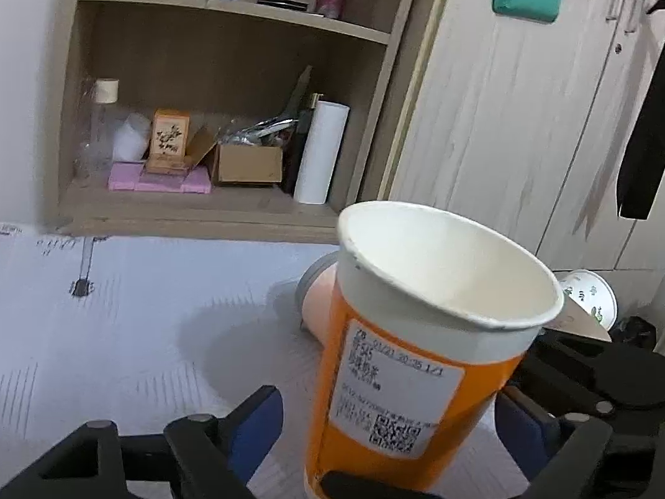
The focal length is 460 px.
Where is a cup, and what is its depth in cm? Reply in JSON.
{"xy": [438, 304], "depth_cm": 12.1}
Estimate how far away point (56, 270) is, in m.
0.284
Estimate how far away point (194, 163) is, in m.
0.731
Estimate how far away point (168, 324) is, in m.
0.280
